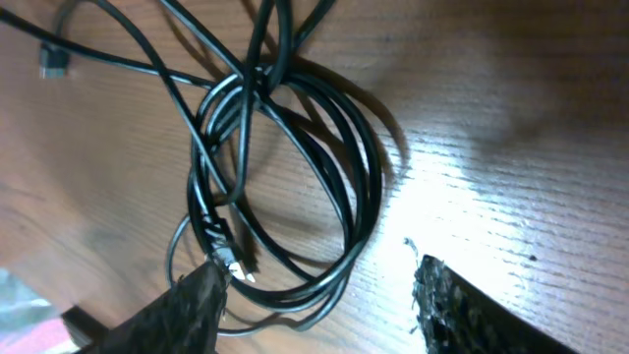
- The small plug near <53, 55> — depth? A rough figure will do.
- 22 centimeters.
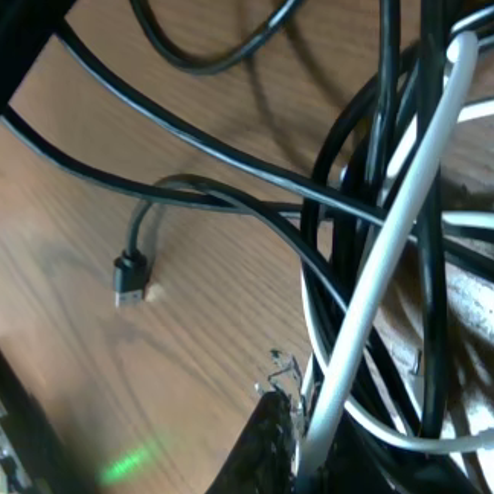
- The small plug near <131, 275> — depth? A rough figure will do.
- 22 centimeters.
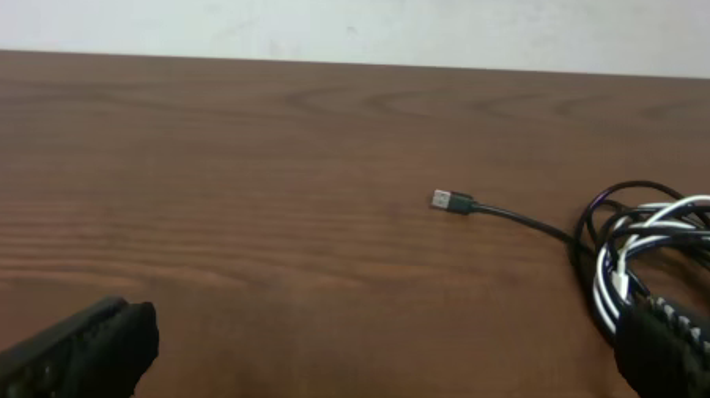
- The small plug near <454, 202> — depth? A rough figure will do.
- 39 centimeters.
